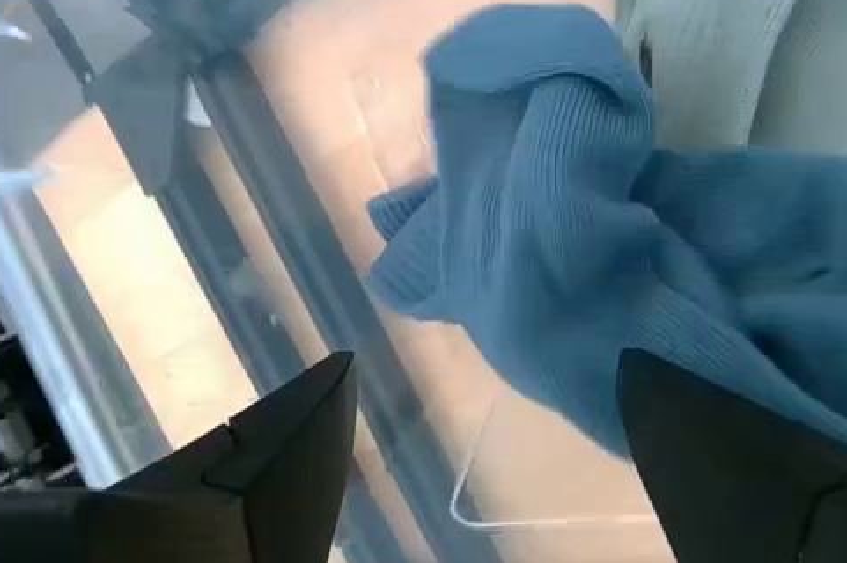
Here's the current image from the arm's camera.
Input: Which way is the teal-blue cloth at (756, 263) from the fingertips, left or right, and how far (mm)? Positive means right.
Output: 56
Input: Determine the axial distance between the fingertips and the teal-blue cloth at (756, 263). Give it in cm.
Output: 1.2
